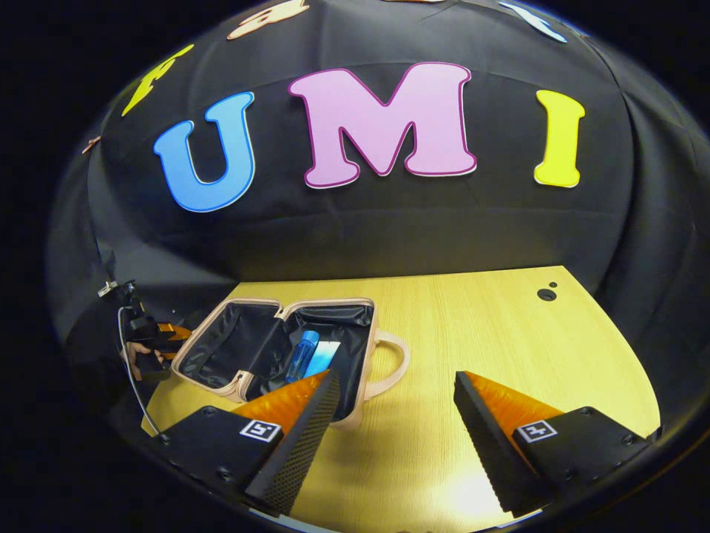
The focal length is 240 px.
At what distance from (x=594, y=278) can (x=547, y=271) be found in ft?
0.86

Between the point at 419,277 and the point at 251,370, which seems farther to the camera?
the point at 419,277

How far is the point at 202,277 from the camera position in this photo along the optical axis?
28.24 inches

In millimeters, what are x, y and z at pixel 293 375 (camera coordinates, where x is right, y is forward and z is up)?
(-130, 413, -240)

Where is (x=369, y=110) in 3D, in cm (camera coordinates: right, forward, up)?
(1.3, 36.2, 33.7)

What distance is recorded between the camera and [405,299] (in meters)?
0.59

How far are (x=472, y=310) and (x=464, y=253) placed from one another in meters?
0.17

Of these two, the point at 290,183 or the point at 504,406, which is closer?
the point at 504,406

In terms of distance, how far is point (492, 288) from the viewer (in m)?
0.56

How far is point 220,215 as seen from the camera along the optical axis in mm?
547

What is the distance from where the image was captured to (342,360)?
0.44 meters

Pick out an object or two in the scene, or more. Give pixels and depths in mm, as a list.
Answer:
- table (495, 332): 426 mm

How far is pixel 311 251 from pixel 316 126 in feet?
1.16

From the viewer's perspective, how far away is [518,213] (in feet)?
1.54

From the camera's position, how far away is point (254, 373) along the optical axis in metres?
0.38

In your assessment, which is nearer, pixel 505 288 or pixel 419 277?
pixel 505 288

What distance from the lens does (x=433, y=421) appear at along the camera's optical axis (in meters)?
0.29

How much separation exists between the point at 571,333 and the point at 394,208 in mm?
527
